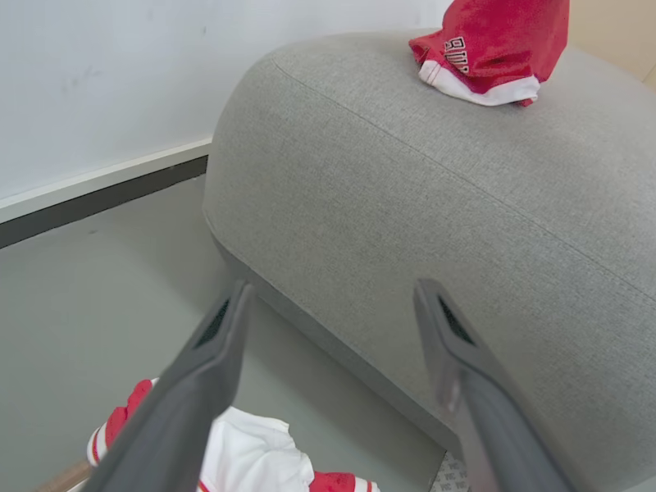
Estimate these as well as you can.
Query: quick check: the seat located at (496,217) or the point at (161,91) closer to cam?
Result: seat located at (496,217)
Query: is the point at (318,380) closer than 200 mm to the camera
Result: No.
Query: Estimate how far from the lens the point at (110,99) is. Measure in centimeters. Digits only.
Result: 54.4
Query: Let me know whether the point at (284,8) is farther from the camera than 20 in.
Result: Yes.
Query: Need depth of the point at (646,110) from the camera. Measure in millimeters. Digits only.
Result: 554
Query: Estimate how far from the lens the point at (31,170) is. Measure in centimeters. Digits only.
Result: 50.9
